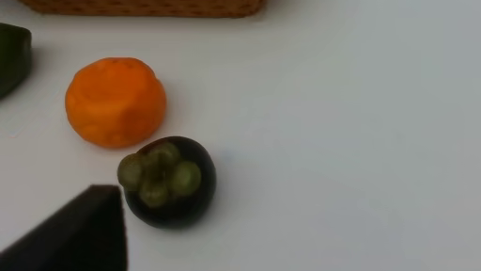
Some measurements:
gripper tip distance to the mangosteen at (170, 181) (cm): 27.5
